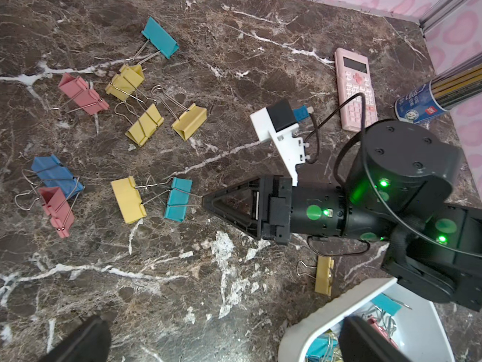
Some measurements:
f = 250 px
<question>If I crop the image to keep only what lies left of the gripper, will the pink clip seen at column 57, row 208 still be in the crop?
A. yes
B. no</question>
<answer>A</answer>
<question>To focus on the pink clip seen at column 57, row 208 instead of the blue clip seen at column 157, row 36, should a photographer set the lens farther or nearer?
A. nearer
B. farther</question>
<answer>A</answer>
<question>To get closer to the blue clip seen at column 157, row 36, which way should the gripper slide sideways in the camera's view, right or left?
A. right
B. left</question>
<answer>B</answer>
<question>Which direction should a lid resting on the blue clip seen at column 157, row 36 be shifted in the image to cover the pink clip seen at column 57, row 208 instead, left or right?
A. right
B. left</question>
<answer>B</answer>
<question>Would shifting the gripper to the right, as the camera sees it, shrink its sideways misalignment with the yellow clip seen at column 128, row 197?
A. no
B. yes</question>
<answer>A</answer>
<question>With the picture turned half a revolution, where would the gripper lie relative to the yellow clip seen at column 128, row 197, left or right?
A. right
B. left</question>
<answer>B</answer>
